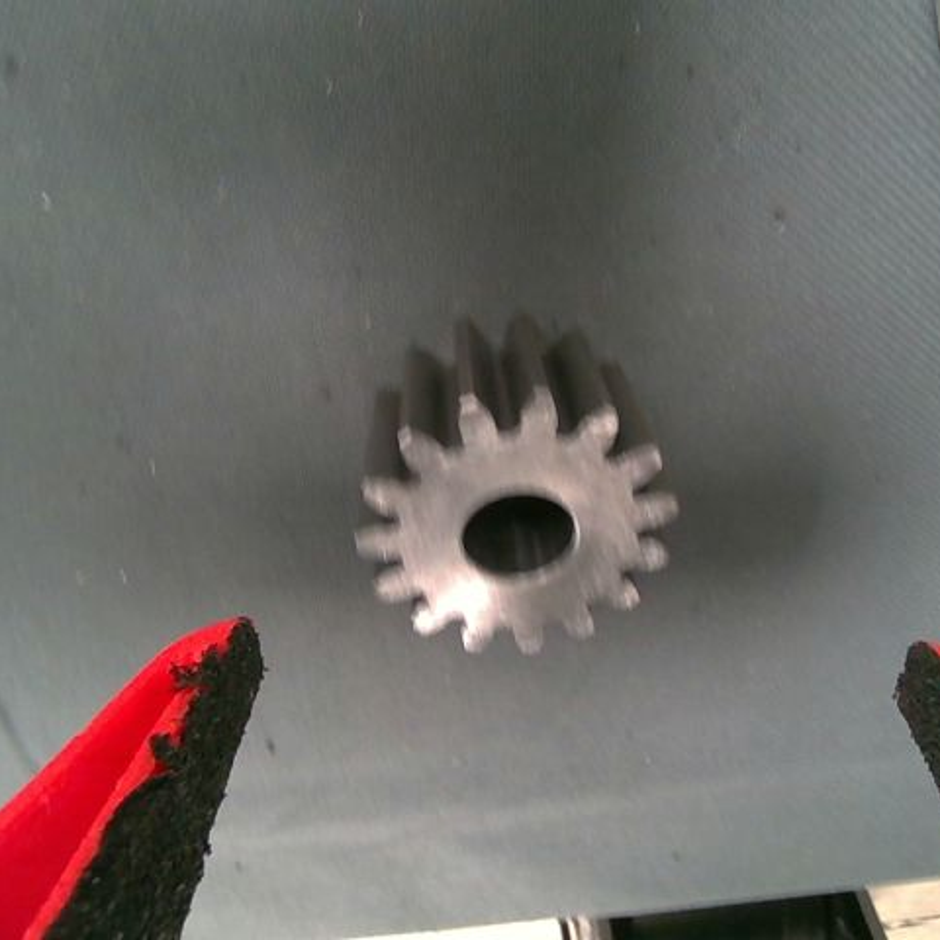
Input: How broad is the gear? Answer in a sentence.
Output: The gear measures 40 mm across.
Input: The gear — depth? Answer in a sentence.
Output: From where the picture was taken, the gear is about 92 mm away.
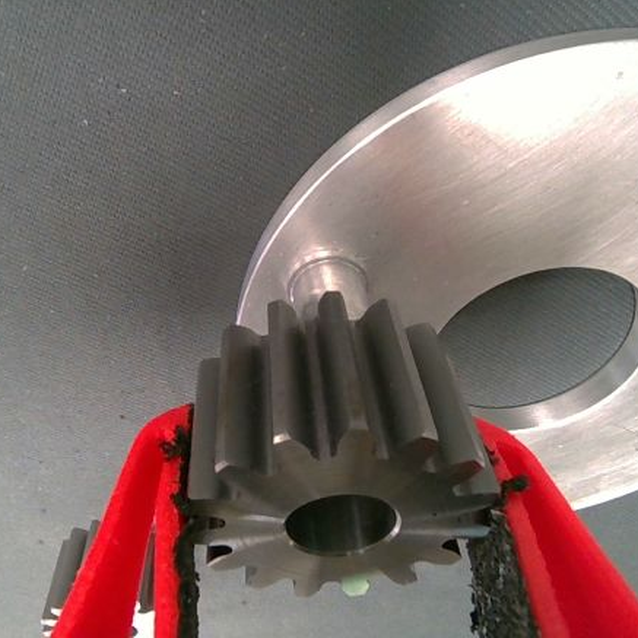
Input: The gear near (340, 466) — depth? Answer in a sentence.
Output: From where the picture was taken, the gear near (340, 466) is about 70 mm away.
